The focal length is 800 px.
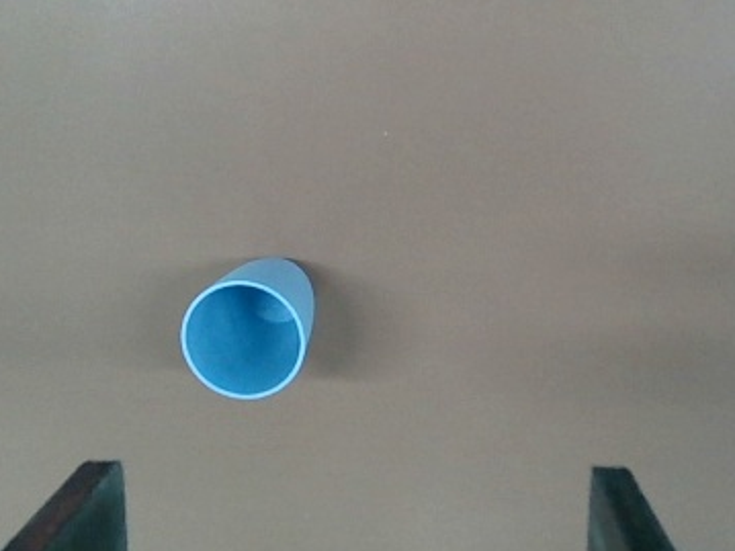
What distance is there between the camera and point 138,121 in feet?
1.92

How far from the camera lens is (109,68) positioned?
0.57m

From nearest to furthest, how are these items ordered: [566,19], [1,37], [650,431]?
[566,19], [1,37], [650,431]

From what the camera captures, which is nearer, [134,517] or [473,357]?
[473,357]

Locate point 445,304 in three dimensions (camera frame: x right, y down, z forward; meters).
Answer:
(0.059, 0.021, 0.602)

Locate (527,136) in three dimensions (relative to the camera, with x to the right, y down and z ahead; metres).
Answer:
(0.116, -0.101, 0.561)

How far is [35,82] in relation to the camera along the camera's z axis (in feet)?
1.91

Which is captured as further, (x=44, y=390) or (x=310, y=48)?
(x=44, y=390)

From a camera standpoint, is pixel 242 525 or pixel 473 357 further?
pixel 242 525

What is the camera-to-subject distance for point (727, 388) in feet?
1.97

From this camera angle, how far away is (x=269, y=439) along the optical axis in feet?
2.12

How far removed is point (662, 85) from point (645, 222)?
100mm

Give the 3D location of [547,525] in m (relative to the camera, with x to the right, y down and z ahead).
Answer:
(0.145, 0.199, 0.646)

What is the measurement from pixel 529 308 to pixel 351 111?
0.20 metres

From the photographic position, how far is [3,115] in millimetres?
593

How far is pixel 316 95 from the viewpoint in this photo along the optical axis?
567 mm

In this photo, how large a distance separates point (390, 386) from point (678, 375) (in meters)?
0.22

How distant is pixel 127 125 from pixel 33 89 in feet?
0.24

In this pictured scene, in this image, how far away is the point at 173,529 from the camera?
2.219ft

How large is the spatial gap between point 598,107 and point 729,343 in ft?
0.68

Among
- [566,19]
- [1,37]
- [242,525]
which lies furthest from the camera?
[242,525]

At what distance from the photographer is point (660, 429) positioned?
2.016 feet

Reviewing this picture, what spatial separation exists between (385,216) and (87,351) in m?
0.26
